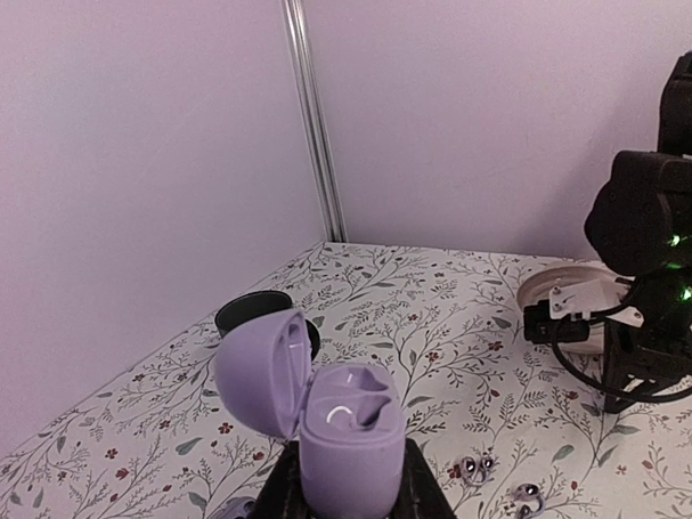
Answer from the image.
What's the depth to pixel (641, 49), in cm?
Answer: It's about 41.0 cm away.
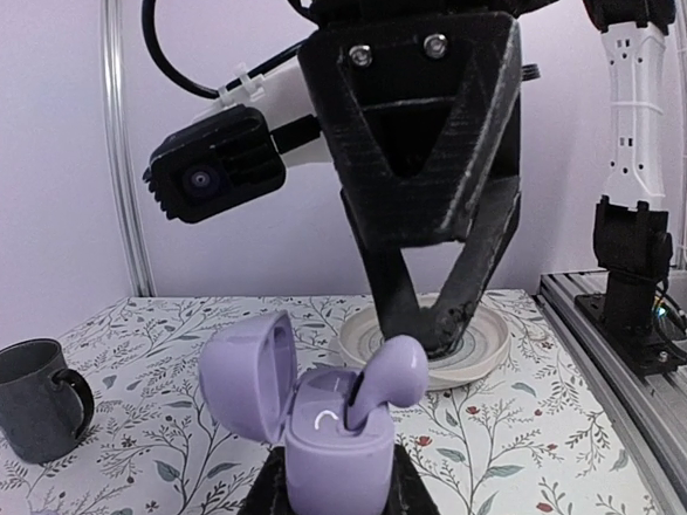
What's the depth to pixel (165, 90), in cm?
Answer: It's about 62.6 cm away.
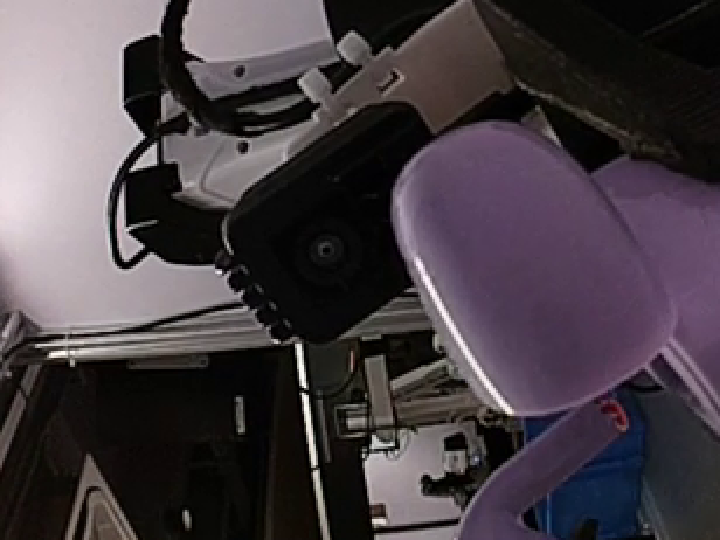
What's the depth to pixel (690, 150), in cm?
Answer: It's about 7.7 cm away.
